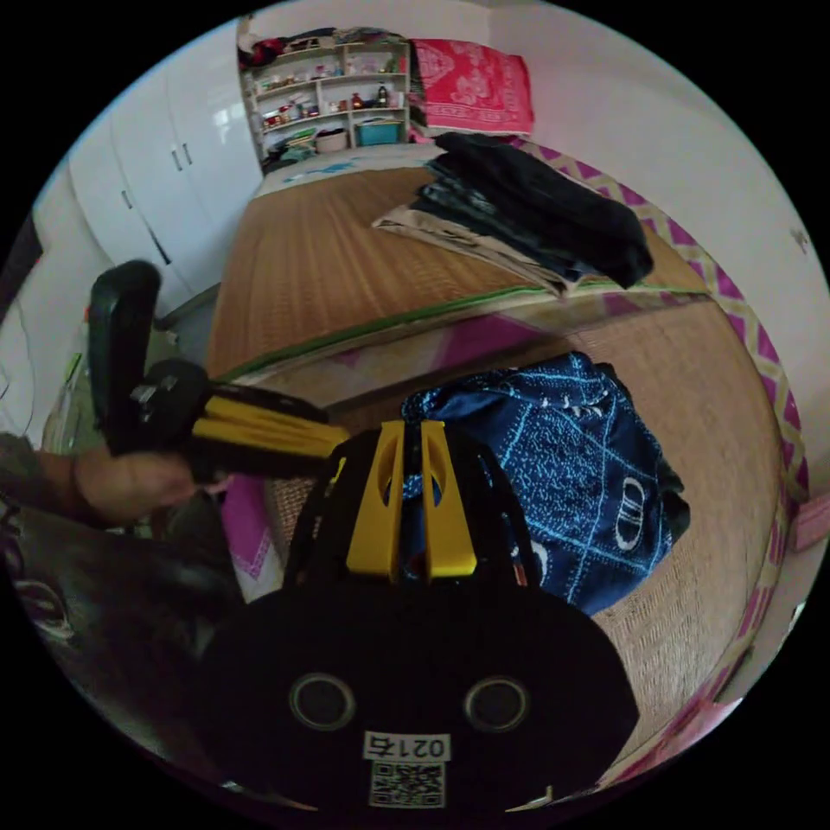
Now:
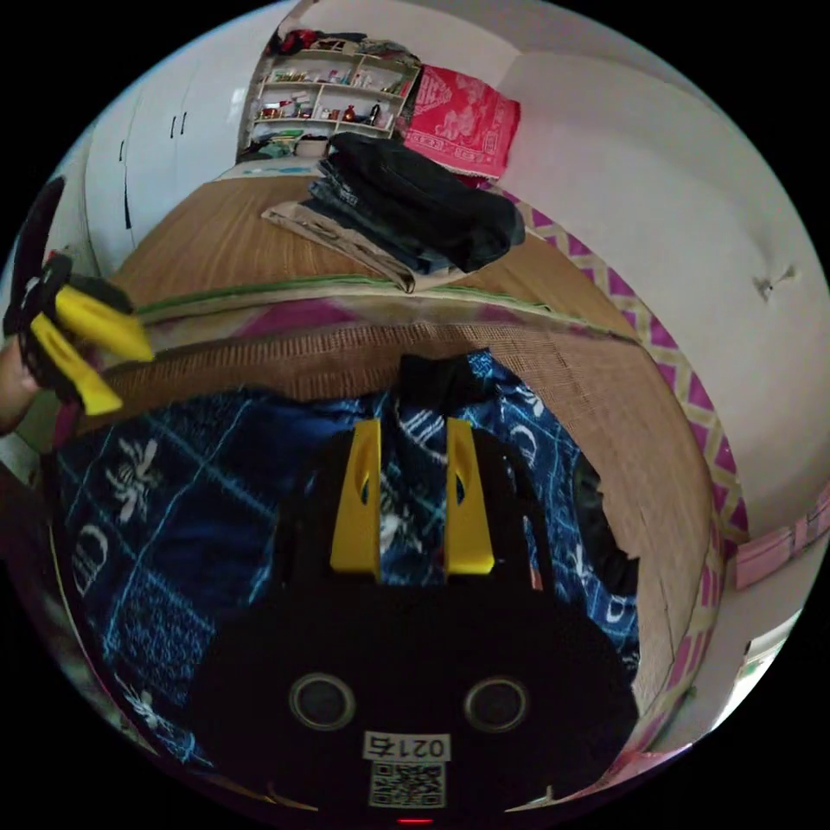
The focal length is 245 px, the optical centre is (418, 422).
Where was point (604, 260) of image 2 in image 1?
[662, 209]
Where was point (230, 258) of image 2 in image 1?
[379, 277]
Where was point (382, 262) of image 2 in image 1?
[530, 269]
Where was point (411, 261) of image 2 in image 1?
[559, 269]
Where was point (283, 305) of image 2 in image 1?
[468, 324]
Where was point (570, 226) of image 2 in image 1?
[619, 175]
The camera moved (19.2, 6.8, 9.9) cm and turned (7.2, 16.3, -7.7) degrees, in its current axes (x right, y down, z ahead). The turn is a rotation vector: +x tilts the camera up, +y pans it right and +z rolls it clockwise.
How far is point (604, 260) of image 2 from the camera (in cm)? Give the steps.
Match in image 1: (662, 209)
Lens distortion: too large to triangulate
Estimated depth ≈ 122.6 cm
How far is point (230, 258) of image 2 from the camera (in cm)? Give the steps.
Match in image 1: (379, 277)
Lens distortion: too large to triangulate
Estimated depth ≈ 31.5 cm
